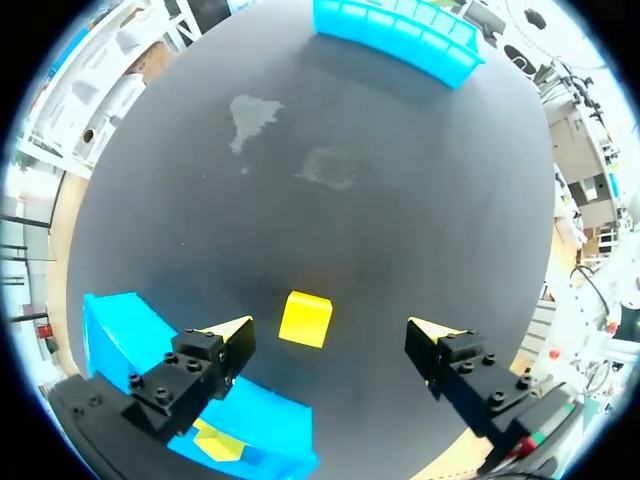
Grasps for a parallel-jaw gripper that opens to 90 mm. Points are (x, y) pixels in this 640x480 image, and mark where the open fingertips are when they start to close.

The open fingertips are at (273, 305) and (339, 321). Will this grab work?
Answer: Yes

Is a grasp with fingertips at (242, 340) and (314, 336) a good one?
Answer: No

